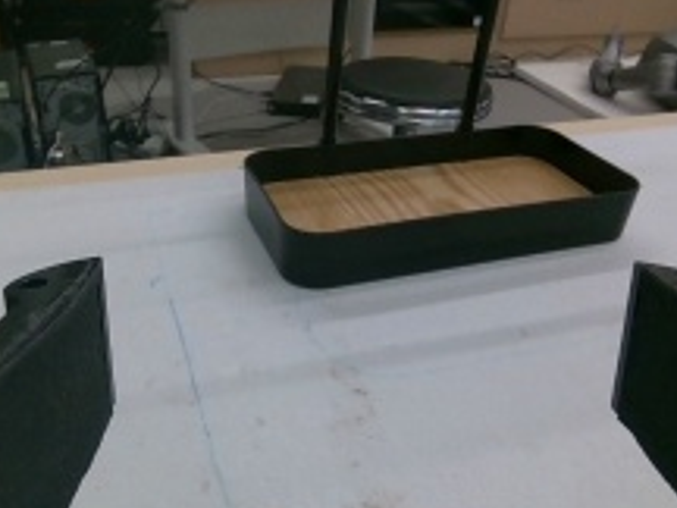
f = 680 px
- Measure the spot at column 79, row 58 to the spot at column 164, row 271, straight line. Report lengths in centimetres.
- around 160.8 cm
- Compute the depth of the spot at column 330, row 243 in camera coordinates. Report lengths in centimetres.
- around 31.2 cm
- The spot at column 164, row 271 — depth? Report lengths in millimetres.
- around 331 mm
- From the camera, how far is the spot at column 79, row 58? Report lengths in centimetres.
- around 173.4 cm
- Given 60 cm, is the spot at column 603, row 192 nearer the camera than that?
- yes
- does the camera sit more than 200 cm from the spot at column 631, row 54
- yes
